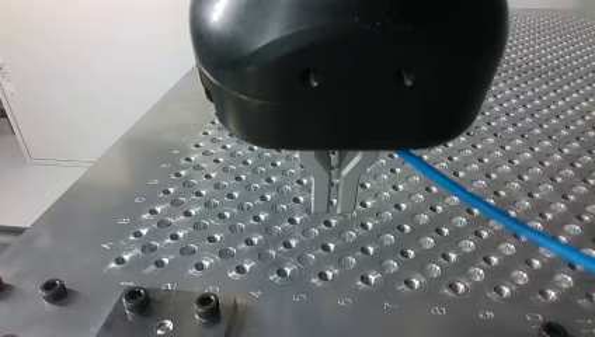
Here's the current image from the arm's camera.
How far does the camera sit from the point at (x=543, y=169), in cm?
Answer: Estimated at 28.3 centimeters.
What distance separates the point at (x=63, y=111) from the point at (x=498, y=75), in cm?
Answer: My estimate is 143.8 centimeters.
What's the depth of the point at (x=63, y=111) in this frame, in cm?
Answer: 145.3 centimeters from the camera.
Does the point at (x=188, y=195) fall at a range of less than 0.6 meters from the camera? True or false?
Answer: true
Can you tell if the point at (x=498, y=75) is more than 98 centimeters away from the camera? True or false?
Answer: false
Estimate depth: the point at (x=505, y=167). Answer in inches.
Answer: Estimated at 11.2 inches.
